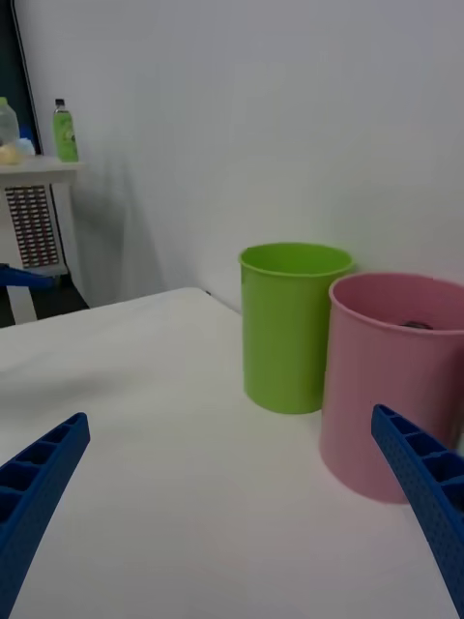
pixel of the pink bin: (391, 387)
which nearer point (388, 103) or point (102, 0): Point (388, 103).
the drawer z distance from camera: Not in this picture.
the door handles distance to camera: Not in the image.
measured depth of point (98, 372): 67.6 cm.
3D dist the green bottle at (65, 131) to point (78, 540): 133.0 cm.
